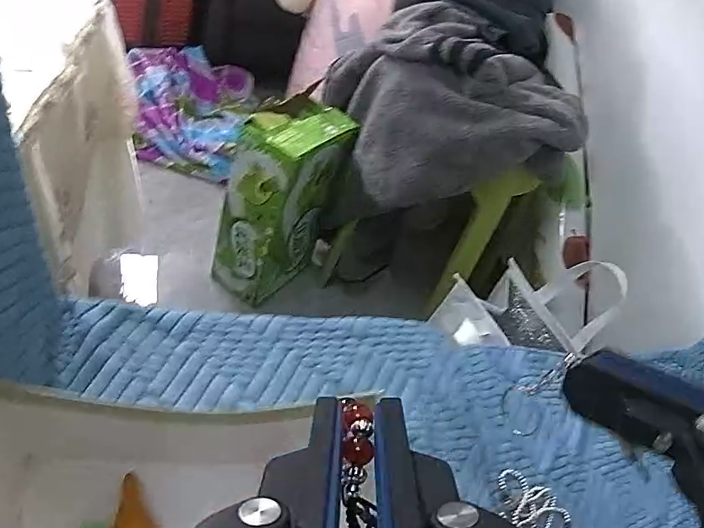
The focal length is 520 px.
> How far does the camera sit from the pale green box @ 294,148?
around 746 mm
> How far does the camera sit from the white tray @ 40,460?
around 302 mm
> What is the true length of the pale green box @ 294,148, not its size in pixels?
around 375 mm
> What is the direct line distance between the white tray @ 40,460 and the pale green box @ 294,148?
around 564 mm
